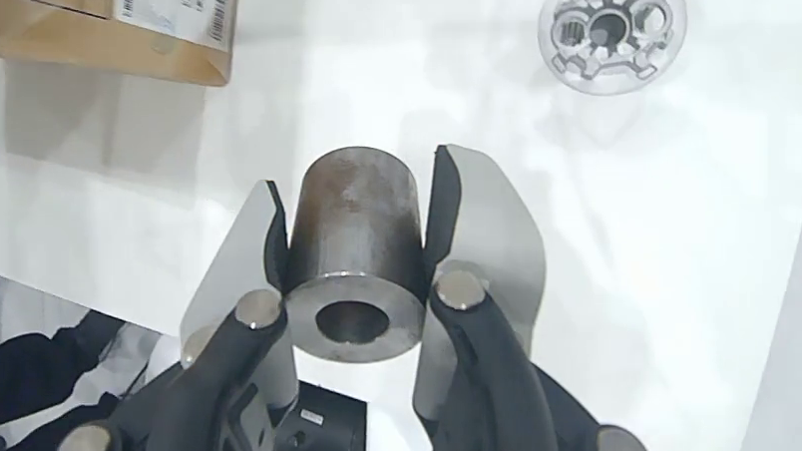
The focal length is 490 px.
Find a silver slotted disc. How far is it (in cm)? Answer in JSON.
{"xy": [611, 26], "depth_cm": 20.9}
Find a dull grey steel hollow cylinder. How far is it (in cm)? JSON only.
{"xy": [354, 267], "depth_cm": 10.3}
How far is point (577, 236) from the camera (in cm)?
26.9
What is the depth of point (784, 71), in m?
0.23
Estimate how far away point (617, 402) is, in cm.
26.6
